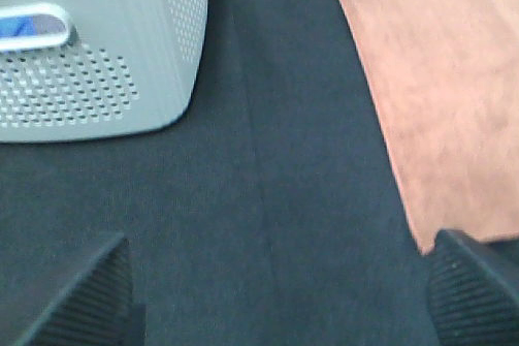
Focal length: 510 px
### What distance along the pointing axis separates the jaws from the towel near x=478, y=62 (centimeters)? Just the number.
39.7

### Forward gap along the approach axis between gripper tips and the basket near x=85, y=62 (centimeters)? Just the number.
27.9

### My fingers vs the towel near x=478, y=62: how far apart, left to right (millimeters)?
right: 204

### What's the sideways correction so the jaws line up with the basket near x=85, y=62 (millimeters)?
left: 142

